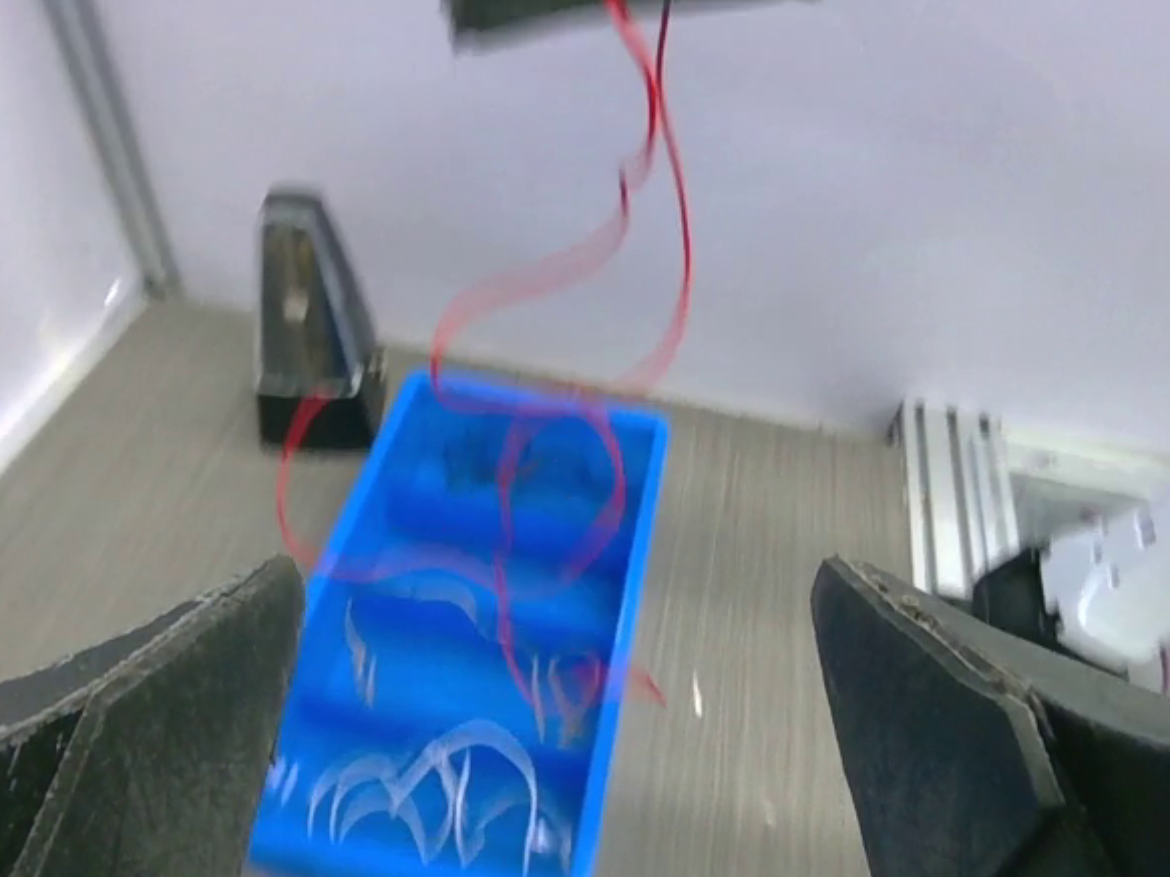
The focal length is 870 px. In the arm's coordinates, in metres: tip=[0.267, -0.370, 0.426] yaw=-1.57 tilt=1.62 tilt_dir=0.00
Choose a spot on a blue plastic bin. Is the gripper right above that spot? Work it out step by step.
Blue plastic bin: at (407, 813)
Spot straight below the gripper: below the picture
Offset right in the picture: about -0.079 m
Offset up in the picture: about 0.112 m
Picture right, in the arm's axes = (cos(yaw), sin(yaw)) = (cos(-1.57), sin(-1.57)) = (0.001, -1.000)
Picture up, in the arm's axes = (-sin(yaw), cos(yaw)) = (1.000, 0.001)
Move = offset right * picture right + offset up * picture up = -0.079 * (0.001, -1.000) + 0.112 * (1.000, 0.001) = (0.112, 0.079) m
Target = tip + move = (0.267, -0.370) + (0.112, 0.079) = (0.379, -0.291) m
Length of the move = sqrt(0.112^2 + 0.079^2) = 0.137 m
Lined up (within 0.02 m)? 0.137 >= 0.02, so no
